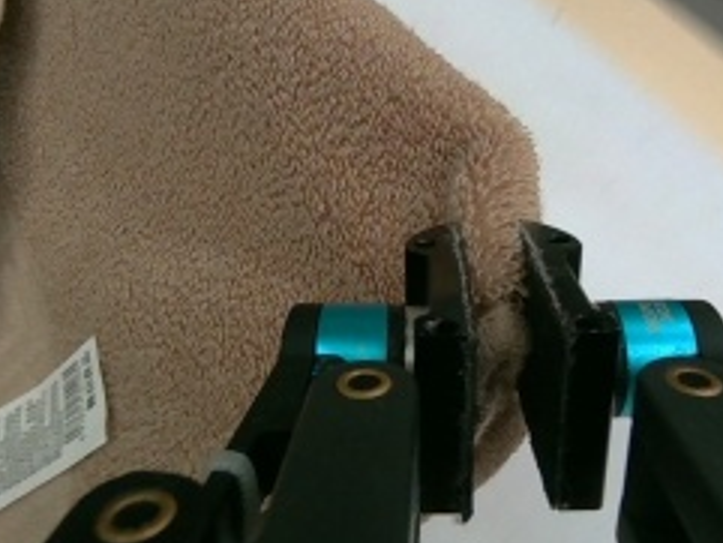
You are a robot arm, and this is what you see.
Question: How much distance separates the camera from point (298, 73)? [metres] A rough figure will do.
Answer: 0.16

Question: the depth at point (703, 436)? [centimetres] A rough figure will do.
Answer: 6

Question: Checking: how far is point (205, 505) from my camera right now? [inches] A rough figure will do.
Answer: 2

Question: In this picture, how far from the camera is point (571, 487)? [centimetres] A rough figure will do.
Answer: 8

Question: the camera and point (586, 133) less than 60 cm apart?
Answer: yep

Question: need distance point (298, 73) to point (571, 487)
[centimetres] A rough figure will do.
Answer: 11

